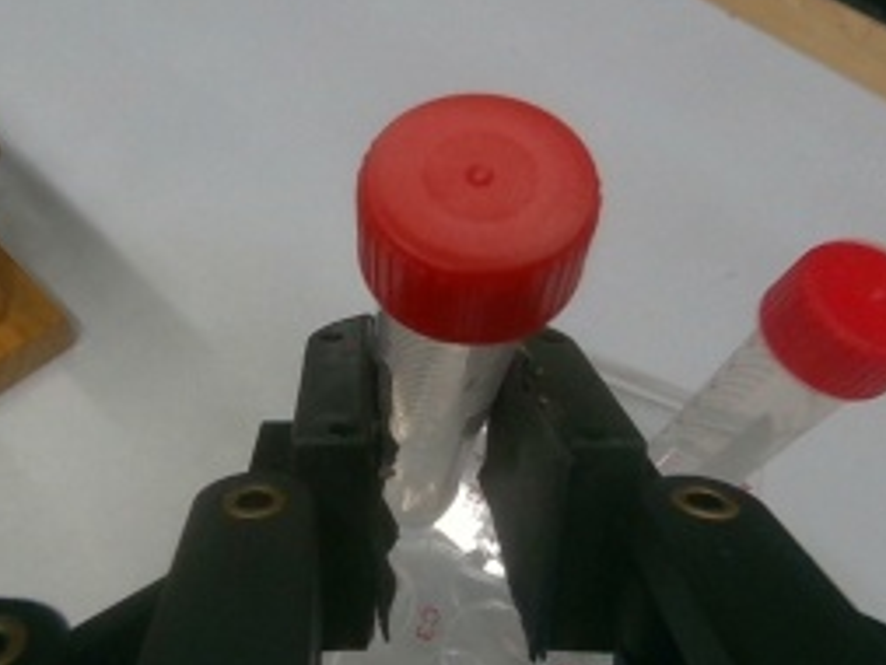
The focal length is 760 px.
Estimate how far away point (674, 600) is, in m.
0.061
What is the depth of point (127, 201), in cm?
27.1
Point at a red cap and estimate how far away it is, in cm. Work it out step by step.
Position in the image: (478, 194)
Endpoints: (478, 96), (478, 341)
Apparent span = 341 - 96 = 245 px
Real span ≈ 1.7 cm
Depth = focal length × real span / apparent span = 760 × 1.7 / 245 = 5.3 cm
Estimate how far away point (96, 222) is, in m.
0.265
